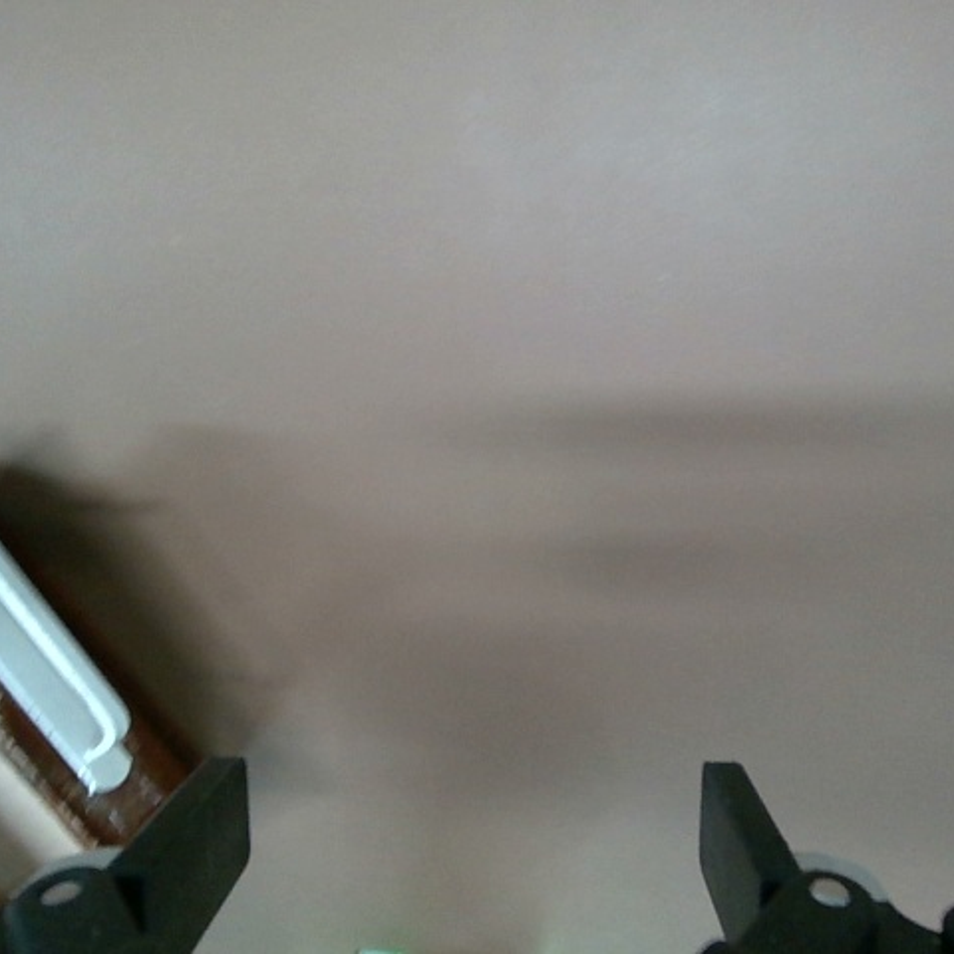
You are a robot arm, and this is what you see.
Measured from the fingertips, the handle at x=14, y=644 is 0.409m away.
